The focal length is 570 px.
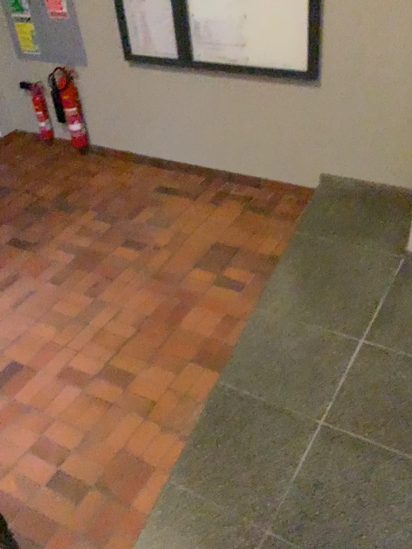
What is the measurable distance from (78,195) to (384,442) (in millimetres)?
3088

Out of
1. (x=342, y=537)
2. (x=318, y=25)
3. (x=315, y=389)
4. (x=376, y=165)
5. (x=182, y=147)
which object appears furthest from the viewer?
(x=182, y=147)

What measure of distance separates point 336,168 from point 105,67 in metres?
1.99

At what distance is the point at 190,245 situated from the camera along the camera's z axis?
3.84 m

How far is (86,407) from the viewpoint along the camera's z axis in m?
2.83

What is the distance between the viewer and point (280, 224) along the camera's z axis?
13.0ft

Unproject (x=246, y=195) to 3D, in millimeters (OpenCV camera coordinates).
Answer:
(302, -593, 4267)

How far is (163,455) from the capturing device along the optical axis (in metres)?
2.58

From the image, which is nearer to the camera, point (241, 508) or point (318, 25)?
point (241, 508)

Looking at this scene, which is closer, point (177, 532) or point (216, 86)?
point (177, 532)

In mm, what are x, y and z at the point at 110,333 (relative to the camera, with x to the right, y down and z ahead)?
(-545, 338, 3246)

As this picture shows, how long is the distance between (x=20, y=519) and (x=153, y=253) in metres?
1.90

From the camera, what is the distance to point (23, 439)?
8.89 ft

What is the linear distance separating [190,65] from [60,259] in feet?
5.37

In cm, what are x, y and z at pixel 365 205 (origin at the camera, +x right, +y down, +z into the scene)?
(106, -45, 378)

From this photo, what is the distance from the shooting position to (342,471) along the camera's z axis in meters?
2.27

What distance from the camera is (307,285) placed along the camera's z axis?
10.4 ft

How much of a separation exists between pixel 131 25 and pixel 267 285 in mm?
2231

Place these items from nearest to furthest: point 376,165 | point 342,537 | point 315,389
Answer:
point 342,537, point 315,389, point 376,165

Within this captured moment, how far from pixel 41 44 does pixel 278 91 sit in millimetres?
2243

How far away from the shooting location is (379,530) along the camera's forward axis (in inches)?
81.5

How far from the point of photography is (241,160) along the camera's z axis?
4.30 meters

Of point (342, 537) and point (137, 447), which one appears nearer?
point (342, 537)
